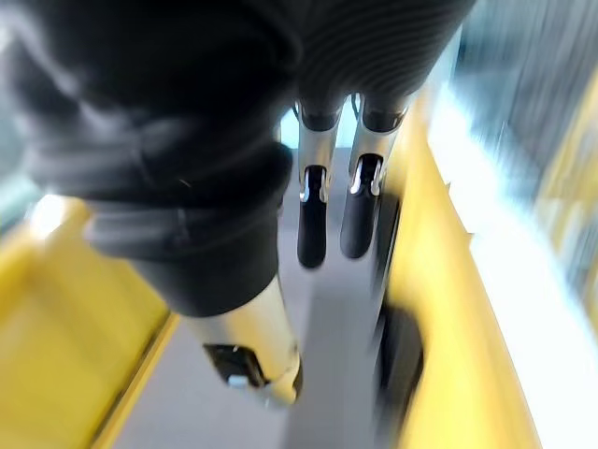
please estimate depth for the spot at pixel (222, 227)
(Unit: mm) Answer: 61 mm
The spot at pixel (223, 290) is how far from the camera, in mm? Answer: 74 mm
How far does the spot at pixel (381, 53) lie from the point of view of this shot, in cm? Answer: 6.6 cm
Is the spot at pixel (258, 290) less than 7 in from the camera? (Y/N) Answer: Y
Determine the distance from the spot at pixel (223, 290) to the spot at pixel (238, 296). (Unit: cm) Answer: 0.5 cm
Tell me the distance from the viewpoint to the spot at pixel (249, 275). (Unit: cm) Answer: 7.5 cm
